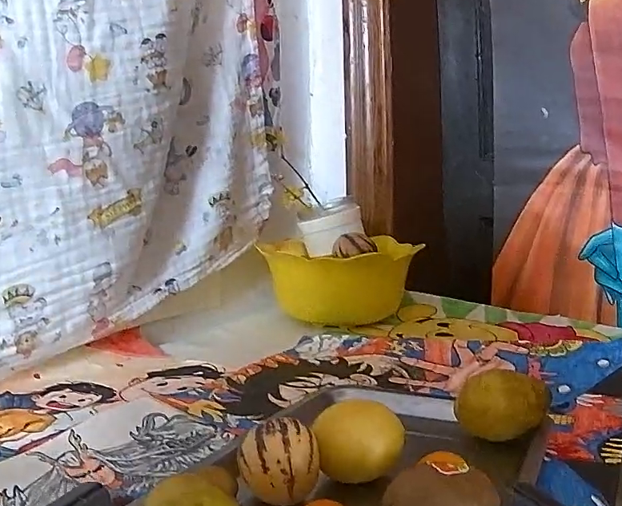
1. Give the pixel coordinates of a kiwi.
(442, 503)
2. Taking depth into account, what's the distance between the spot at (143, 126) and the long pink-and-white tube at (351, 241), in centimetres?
There isn't a long pink-and-white tube in this view.
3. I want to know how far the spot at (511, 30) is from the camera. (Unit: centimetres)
approx. 99.1 cm
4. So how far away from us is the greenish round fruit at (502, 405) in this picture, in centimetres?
approx. 40.0 cm
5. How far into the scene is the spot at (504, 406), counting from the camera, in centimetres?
approx. 40.0 cm
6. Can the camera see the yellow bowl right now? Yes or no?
yes
